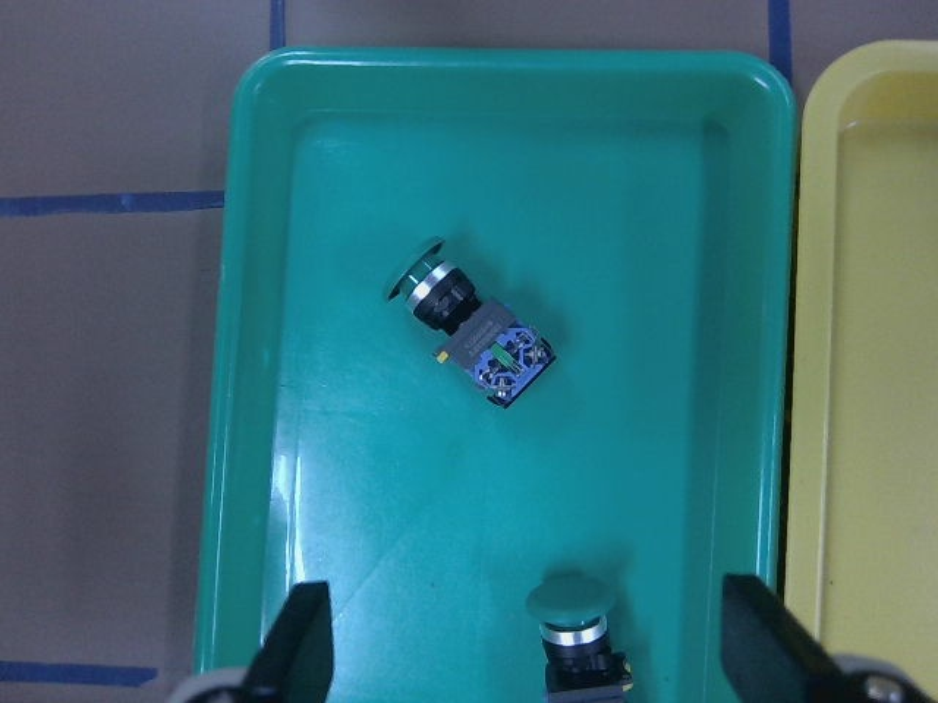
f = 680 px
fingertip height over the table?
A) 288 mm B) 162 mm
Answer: B
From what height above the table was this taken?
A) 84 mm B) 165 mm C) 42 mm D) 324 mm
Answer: D
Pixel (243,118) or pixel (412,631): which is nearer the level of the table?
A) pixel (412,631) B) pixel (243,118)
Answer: A
